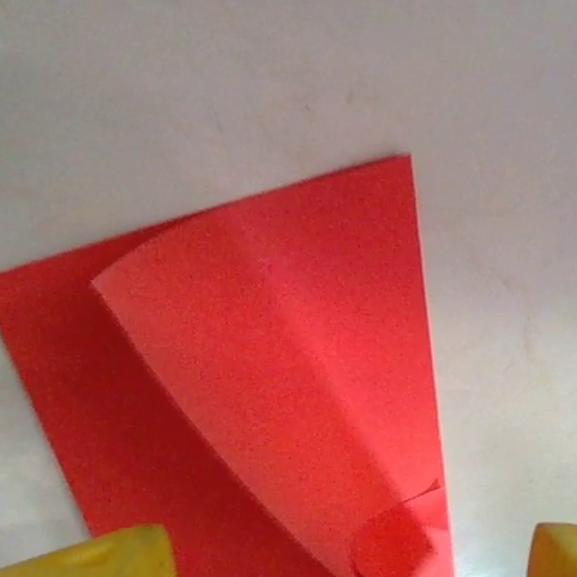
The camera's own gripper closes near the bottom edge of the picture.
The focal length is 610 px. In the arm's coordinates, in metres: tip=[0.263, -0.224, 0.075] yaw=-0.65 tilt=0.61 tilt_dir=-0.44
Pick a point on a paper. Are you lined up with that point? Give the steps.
Paper: pixel (234, 408)
Spot straight below the gripper: (207, 416)
Gap right in the picture ≈ 0.007 m
Gap up in the picture ≈ 0.001 m
Picture right, in the arm's axes = (cos(yaw), sin(yaw)) = (cos(-0.65), sin(-0.65)) = (0.796, -0.605)
Picture up, in the arm's axes = (-sin(yaw), cos(yaw)) = (0.605, 0.796)
Move = gap right * picture right + gap up * picture up = 0.007 * (0.796, -0.605) + 0.001 * (0.605, 0.796) = (0.006, -0.003) m
New position = tip + move = (0.263, -0.224) + (0.006, -0.003) = (0.269, -0.227) m
Length of the move = sqrt(0.006^2 + (-0.003)^2) = 0.007 m
Lined up (within 0.02 m)? 0.007 < 0.02, so yes
